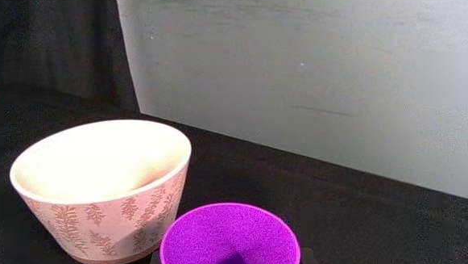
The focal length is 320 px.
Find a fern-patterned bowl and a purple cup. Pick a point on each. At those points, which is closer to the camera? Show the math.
Fern-patterned bowl: at (101, 183), depth: about 30.6 cm
Purple cup: at (230, 245), depth: about 15.8 cm
Comparison: 15.8 < 30.6
Closer: purple cup
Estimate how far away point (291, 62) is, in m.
0.659
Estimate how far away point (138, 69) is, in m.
0.917
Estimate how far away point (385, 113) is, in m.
0.599
